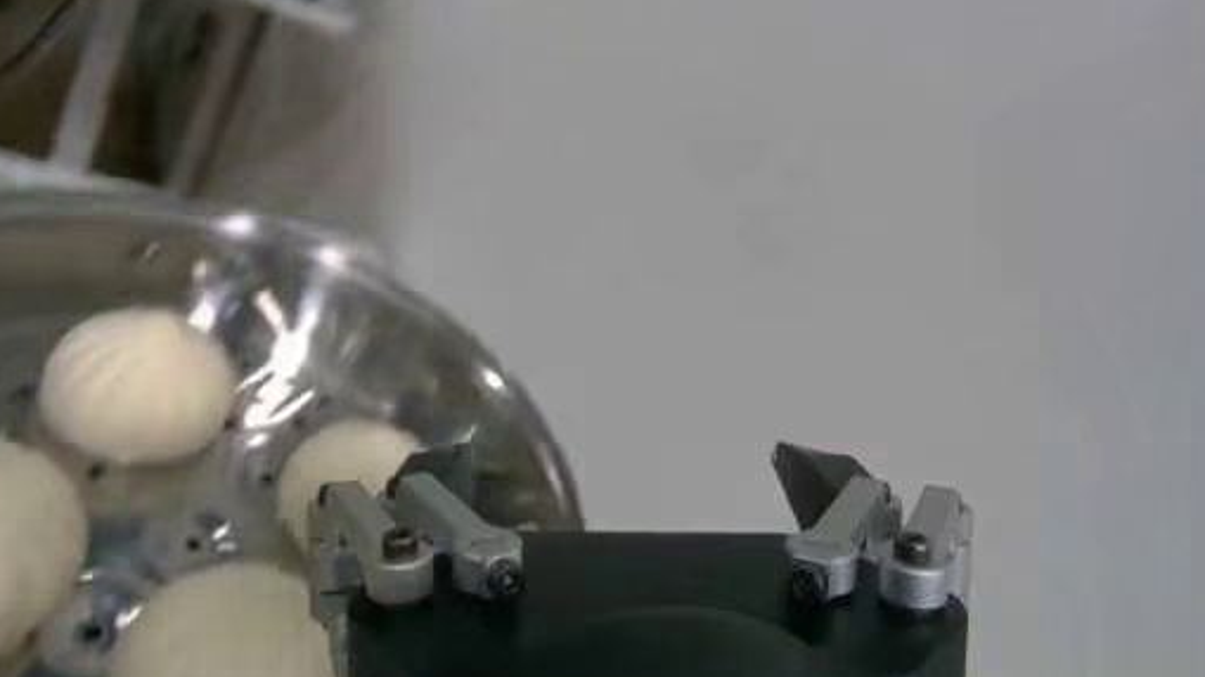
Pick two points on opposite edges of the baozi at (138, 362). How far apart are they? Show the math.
Physical size ≈ 6.9 cm
Edges: (138, 308), (138, 462)
Size in the image = 462 − 308 = 154 px
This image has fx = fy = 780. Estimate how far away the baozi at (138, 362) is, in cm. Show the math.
Distance = focal length × physical size / size in the image = 780 × 6.9 / 154 = 34.9 cm
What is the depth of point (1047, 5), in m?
0.399
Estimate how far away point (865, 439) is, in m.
0.425
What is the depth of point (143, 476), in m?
0.334
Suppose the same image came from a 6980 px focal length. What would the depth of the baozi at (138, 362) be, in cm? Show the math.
Distance = focal length × physical size / size in the image = 6980 × 6.9 / 154 = 312.7 cm
